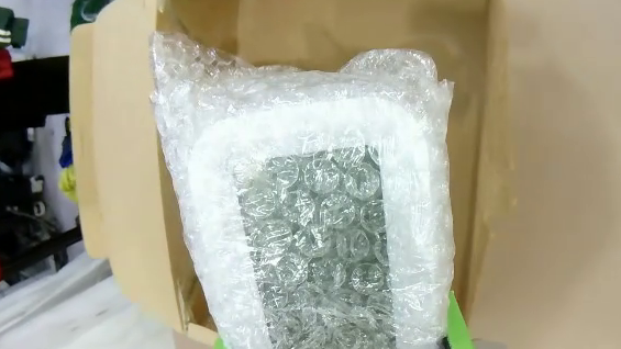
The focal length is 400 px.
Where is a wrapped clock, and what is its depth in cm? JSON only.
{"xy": [322, 263], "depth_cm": 10.7}
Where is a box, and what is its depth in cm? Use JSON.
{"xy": [311, 0], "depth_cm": 24.9}
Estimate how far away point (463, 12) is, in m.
0.221
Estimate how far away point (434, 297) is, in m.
0.111
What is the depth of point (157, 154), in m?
0.224
